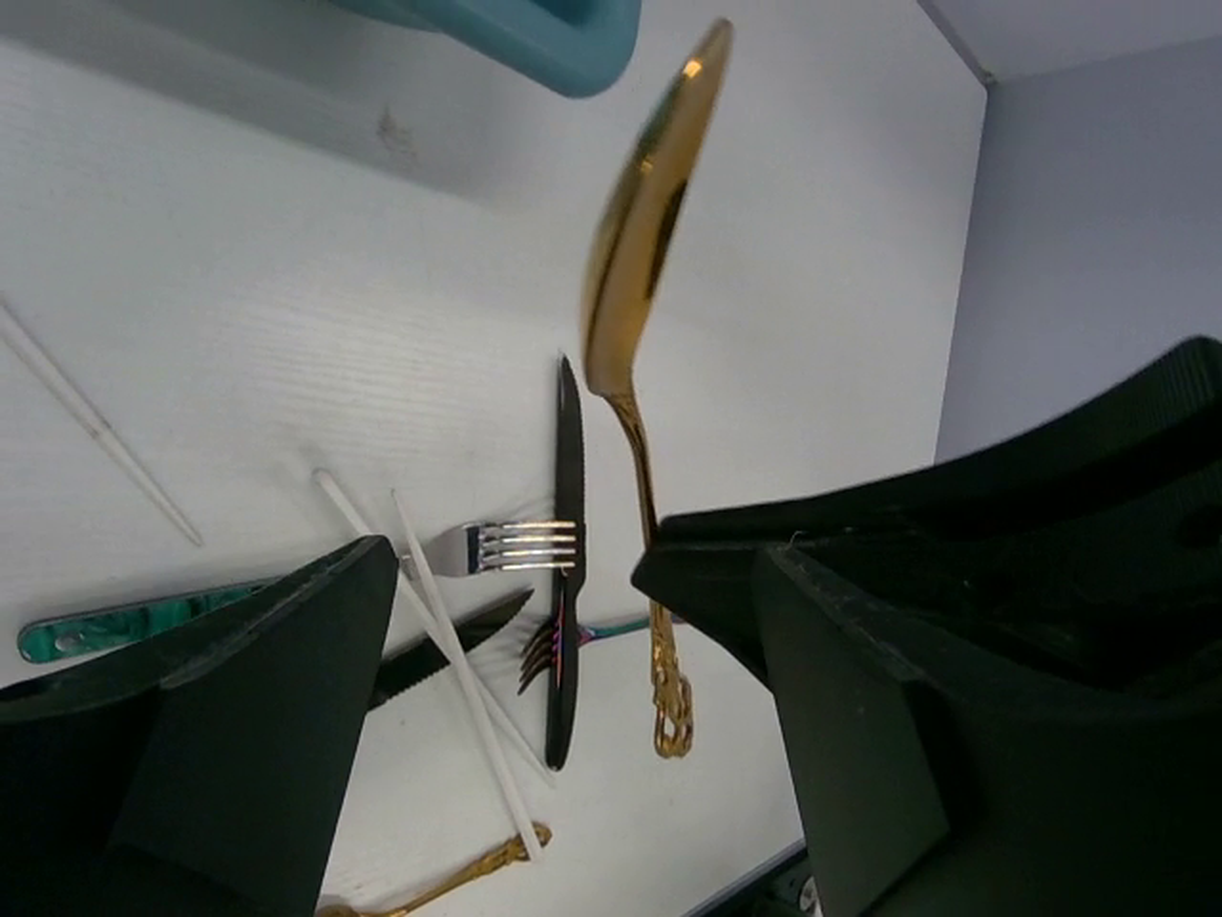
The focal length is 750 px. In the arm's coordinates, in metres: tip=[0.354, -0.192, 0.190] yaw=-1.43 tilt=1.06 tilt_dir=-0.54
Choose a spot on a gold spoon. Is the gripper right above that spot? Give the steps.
Gold spoon: pixel (646, 199)
Where the gripper would land: (230, 471)
Offset right in the picture ≈ -0.011 m (measured parallel to the ground, though from here the point appears right of the landing spot)
Offset up in the picture ≈ 0.063 m
Picture right, in the arm's axes = (cos(yaw), sin(yaw)) = (cos(-1.43), sin(-1.43)) = (0.140, -0.990)
Picture up, in the arm's axes = (-sin(yaw), cos(yaw)) = (0.990, 0.140)
Move = offset right × picture right + offset up × picture up = -0.011 × (0.140, -0.990) + 0.063 × (0.990, 0.140) = (0.061, 0.020) m
Goal = tip + move = (0.354, -0.192) + (0.061, 0.020) = (0.415, -0.172) m
Distance to move = √(0.061² + 0.020²) = 0.064 m
Lined up (within 0.02 m)? 0.064 ≥ 0.02, so no
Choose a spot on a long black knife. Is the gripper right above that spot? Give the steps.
Long black knife: pixel (569, 444)
Where the gripper would land: (230, 471)
Offset right in the picture ≈ 0.161 m
Offset up in the picture ≈ -0.002 m
Picture right, in the arm's axes = (cos(yaw), sin(yaw)) = (cos(-1.43), sin(-1.43)) = (0.140, -0.990)
Picture up, in the arm's axes = (-sin(yaw), cos(yaw)) = (0.990, 0.140)
Move = offset right × picture right + offset up × picture up = 0.161 × (0.140, -0.990) + (-0.002) × (0.990, 0.140) = (0.021, -0.160) m
Goal = tip + move = (0.354, -0.192) + (0.021, -0.160) = (0.375, -0.352) m
Distance to move = √(0.021² + (-0.160)²) = 0.161 m
Lined up (within 0.02 m)? 0.161 ≥ 0.02, so no
